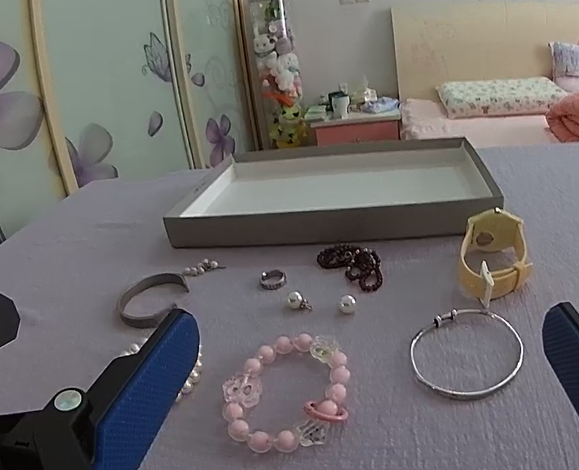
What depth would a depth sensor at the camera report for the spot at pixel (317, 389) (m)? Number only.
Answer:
0.23
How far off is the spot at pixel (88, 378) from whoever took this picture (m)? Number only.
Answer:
0.26
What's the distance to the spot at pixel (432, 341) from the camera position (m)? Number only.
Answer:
0.24
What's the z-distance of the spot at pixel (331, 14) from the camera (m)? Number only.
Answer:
2.15
